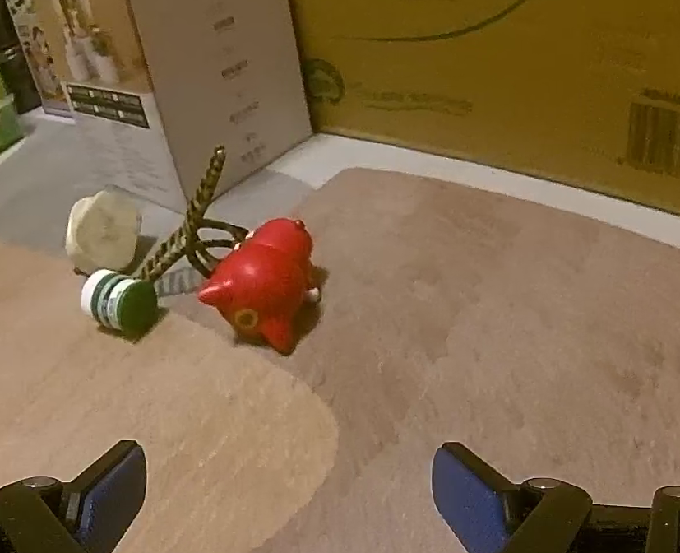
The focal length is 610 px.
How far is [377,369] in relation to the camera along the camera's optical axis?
0.943ft

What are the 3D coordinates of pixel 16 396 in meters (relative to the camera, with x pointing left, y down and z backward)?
(0.176, 0.065, -0.298)

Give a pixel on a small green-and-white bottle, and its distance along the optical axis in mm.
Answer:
(119,300), 310 mm

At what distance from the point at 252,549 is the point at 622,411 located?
6.65 inches

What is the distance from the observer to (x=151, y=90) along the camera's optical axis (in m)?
0.356

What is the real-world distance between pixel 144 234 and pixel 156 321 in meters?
0.095

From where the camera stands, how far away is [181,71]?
0.367 m

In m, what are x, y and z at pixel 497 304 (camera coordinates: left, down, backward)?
(-0.081, 0.014, -0.311)

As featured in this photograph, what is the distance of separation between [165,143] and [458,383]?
0.238 meters

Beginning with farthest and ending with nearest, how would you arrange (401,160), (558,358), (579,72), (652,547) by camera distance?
(401,160)
(579,72)
(558,358)
(652,547)

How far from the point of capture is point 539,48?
0.339 meters

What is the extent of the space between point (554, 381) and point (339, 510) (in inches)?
4.49

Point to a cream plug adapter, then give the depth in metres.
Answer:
[103, 232], 0.360 metres

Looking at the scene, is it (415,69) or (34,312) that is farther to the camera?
(415,69)

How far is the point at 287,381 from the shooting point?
11.36 inches

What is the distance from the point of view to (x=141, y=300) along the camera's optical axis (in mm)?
321

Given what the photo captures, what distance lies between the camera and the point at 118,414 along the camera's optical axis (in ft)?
0.923

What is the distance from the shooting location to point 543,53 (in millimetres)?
339

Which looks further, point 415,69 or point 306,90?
point 306,90
